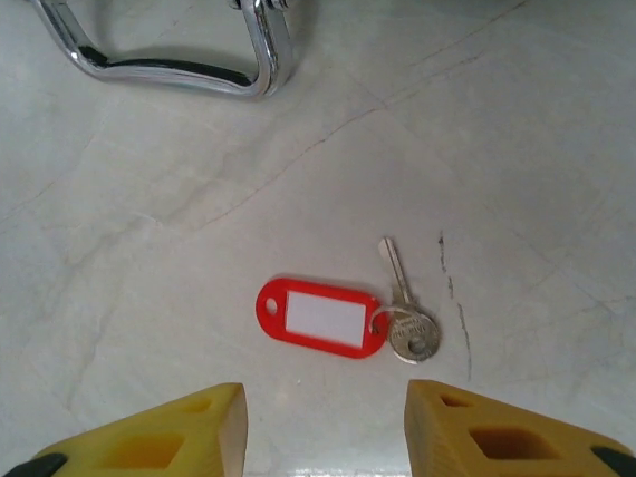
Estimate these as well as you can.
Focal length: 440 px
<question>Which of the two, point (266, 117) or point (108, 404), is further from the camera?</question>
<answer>point (108, 404)</answer>
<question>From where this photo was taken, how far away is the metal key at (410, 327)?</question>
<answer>13.7 centimeters</answer>
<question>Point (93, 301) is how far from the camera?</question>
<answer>19.9 centimeters</answer>
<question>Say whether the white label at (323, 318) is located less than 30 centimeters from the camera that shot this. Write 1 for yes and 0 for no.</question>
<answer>1</answer>
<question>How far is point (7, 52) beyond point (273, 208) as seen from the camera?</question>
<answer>5.7 centimeters</answer>
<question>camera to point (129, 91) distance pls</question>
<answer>18.0 centimeters</answer>
